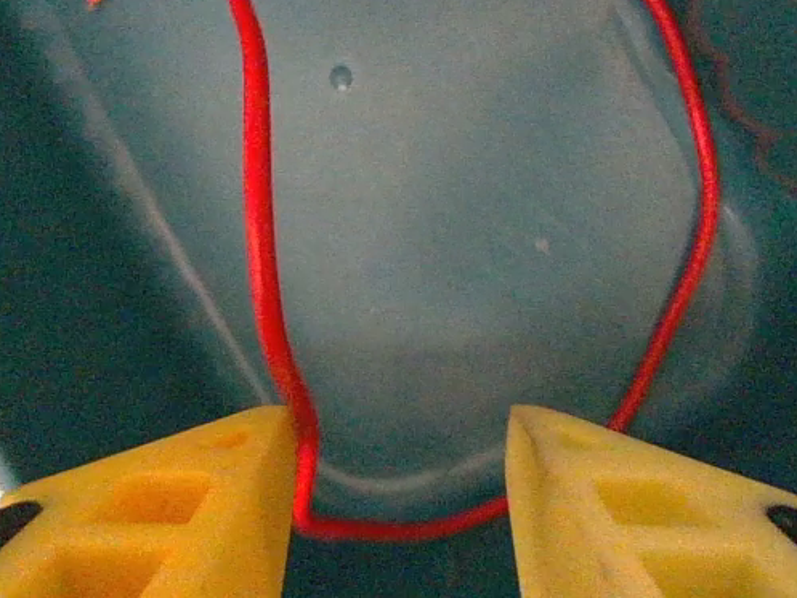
Lining up the fingers on the teal bin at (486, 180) means moving them 2.0 cm to the right and 1.1 cm up.
Counting only the direction the gripper points, the teal bin is ahead of the jaw tips by 7.0 cm.
